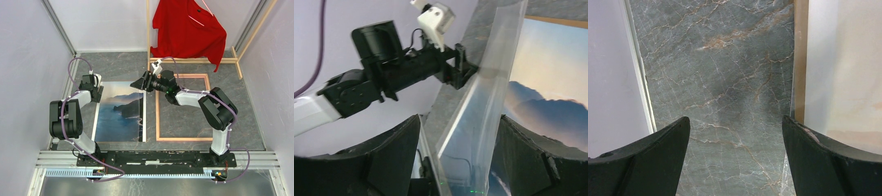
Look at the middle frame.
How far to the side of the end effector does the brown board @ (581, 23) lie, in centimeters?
Right 16.5cm
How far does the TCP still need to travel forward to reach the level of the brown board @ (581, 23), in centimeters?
Roughly 14.4cm
